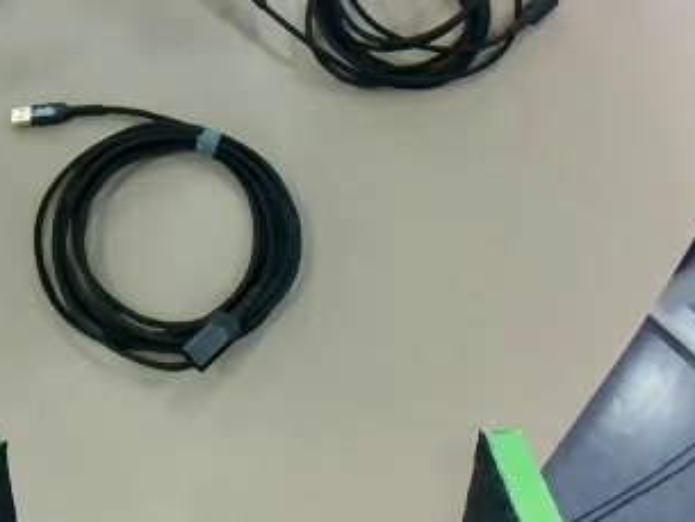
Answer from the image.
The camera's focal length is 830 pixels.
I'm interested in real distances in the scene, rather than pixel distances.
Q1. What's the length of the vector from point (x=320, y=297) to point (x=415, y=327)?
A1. 0.057 m.

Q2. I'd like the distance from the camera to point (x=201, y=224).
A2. 0.470 m.

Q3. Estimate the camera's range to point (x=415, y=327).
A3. 0.469 m.

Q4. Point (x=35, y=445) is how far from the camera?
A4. 0.422 m.

